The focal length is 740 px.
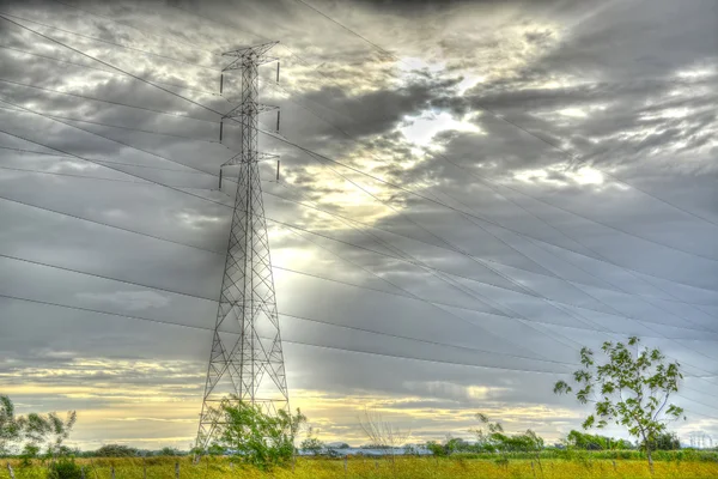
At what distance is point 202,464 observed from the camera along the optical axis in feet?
95.2

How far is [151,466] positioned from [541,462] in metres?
21.1

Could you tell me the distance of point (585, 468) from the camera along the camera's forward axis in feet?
129

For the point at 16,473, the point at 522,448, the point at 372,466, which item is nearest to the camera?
the point at 16,473

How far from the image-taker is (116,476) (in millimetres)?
29781

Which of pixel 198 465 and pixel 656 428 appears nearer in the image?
pixel 198 465

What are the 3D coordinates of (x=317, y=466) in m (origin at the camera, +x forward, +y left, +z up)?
(31.83, 1.77, -9.74)

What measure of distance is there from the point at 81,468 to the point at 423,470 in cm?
1414

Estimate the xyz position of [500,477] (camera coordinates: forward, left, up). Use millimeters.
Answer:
(34125, -6532, -10942)

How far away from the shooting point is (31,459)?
29.6m

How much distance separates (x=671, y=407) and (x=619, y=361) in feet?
12.0

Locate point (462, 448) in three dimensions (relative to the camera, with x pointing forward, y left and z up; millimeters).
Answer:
(41656, -5820, -11742)

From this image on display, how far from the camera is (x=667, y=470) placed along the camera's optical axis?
41812 mm

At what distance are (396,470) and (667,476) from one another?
1721 centimetres

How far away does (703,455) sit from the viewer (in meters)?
58.1

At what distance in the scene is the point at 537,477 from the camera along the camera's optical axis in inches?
1387

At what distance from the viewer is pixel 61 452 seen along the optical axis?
3106cm

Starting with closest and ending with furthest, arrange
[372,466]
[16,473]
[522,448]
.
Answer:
[16,473]
[372,466]
[522,448]

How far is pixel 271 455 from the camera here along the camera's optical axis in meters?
29.2

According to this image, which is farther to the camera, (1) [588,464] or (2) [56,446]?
(1) [588,464]

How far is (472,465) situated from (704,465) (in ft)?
61.1

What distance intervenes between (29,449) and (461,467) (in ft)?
62.1
